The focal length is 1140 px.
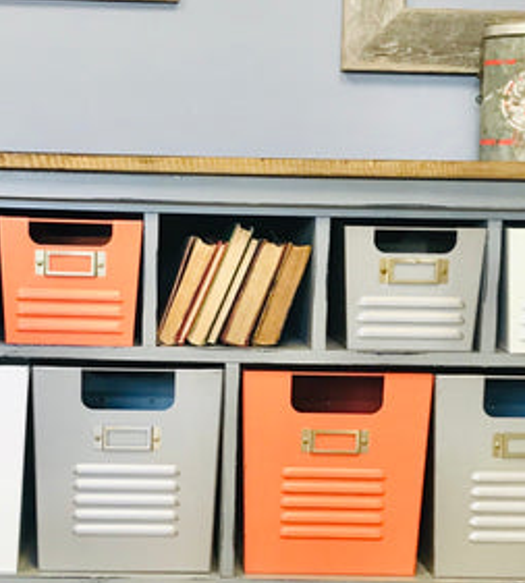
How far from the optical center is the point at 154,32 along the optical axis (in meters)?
1.97

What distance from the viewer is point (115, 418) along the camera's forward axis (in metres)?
1.63

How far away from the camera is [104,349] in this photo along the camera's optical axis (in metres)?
1.63

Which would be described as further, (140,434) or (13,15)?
(13,15)

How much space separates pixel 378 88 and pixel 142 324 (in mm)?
681

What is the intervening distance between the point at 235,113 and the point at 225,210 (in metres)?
0.43

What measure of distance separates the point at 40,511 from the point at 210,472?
0.83ft

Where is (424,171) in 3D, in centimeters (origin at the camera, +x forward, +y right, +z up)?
(161, 22, 17)

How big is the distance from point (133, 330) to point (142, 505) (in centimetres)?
25

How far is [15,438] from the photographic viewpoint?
5.30ft

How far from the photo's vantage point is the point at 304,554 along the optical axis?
5.58 feet

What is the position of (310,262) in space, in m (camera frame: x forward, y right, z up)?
(1.69, 0.07, 0.04)

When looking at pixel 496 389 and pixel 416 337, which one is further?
pixel 496 389

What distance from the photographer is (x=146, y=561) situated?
167 centimetres

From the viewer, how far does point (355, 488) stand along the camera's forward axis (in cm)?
169

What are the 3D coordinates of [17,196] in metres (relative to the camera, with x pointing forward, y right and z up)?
(1.58, -0.34, 0.13)

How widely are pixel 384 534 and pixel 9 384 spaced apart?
1.95 feet

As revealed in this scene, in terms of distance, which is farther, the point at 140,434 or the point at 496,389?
the point at 496,389

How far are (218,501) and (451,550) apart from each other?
0.35 meters

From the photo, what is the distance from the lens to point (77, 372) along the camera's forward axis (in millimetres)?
1621

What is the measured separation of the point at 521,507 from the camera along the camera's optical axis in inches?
68.0
